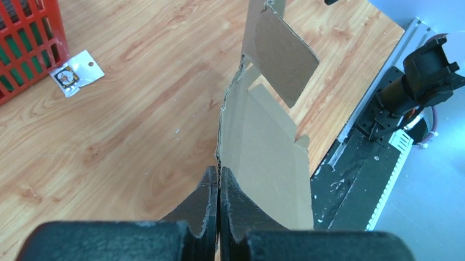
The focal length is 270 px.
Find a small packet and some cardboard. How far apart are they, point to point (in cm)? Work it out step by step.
Small packet: at (80, 71), depth ≈ 39.9 cm
Cardboard: at (271, 180), depth ≈ 36.7 cm
Difference across the image ≈ 32.5 cm
Depth difference = 39.9 − 36.7 = 3.2 cm
Straight-line distance = √(difference across the image² + depth difference²) = √(32.5² + 3.2²) = 32.7 cm
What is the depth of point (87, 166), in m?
0.362
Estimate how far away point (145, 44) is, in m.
0.449
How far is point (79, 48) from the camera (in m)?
0.417
